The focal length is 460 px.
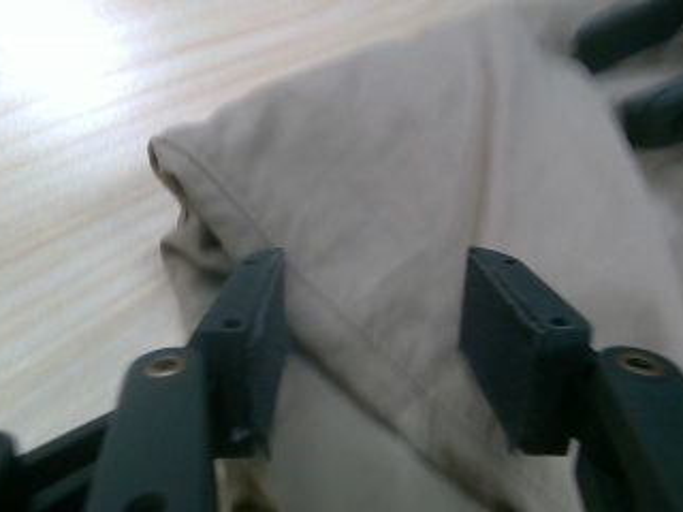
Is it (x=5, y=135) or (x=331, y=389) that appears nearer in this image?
(x=331, y=389)

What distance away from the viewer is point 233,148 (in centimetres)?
13.8

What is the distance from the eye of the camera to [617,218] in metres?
0.162

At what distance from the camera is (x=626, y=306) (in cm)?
13.7

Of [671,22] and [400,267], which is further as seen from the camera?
[671,22]

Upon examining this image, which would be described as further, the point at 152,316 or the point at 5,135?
the point at 5,135

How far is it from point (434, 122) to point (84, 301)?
128 millimetres

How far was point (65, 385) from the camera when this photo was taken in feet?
0.351

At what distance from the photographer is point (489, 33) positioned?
0.199 metres

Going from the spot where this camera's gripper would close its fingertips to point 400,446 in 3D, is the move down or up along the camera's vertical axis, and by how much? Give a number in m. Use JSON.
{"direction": "down", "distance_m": 0.032}

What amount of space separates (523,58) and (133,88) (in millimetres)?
157

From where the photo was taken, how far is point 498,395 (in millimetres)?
82

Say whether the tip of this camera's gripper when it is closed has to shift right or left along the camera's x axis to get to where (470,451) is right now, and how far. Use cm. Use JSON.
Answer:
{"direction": "right", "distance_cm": 1.9}

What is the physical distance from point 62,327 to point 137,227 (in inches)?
1.33

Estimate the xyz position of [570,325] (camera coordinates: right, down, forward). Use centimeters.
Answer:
(3.5, 1.1, 7.1)

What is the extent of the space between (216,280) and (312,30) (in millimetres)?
145

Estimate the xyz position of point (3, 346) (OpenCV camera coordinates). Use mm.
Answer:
(-81, 22, 108)

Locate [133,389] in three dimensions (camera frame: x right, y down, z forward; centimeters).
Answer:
(-2.9, 1.9, 6.4)

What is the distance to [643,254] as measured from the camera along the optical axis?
5.96 inches

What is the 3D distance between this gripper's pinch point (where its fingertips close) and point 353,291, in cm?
0.5

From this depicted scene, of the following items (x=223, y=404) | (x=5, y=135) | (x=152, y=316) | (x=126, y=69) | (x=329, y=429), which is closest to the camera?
(x=223, y=404)

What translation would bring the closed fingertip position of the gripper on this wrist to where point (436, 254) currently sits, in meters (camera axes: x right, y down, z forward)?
(0.020, -0.008, 0.022)

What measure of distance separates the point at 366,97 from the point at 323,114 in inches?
0.74

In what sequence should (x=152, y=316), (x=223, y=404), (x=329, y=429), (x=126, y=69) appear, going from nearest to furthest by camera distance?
(x=223, y=404)
(x=329, y=429)
(x=152, y=316)
(x=126, y=69)

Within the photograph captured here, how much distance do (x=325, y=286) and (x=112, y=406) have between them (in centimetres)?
5.8

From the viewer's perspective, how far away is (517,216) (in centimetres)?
15.5

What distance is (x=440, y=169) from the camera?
0.527 feet
